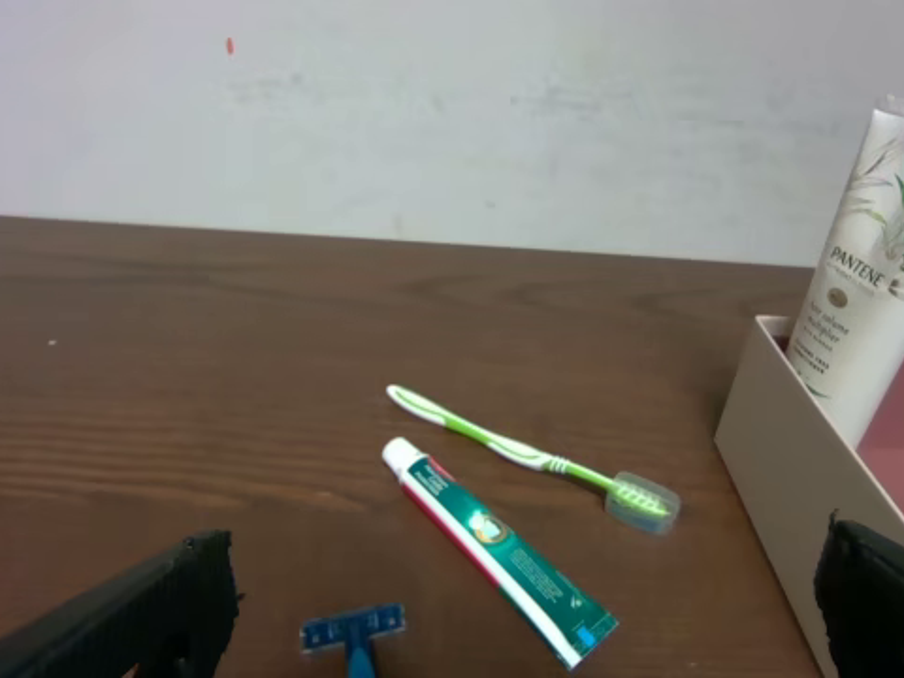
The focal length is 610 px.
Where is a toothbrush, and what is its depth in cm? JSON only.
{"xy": [643, 501], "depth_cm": 31.7}
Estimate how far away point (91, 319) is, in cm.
44.3
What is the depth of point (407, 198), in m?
0.586
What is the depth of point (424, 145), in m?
0.560
